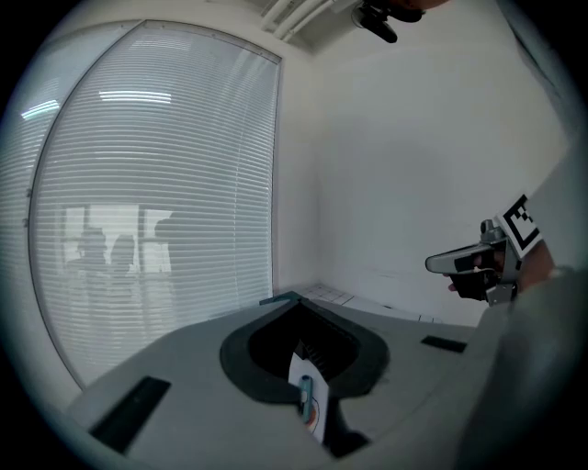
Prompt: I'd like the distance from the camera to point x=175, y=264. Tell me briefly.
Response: Looks like 36.7 centimeters.

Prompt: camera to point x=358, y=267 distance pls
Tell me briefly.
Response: Point x=358, y=267 sits about 58.0 centimeters away.

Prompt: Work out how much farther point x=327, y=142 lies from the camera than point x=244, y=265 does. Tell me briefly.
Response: Something like 17.6 centimeters.

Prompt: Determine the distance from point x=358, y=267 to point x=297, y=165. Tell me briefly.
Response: They're about 57.4 centimeters apart.

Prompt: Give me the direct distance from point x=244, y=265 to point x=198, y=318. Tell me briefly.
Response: Around 26.9 centimeters.

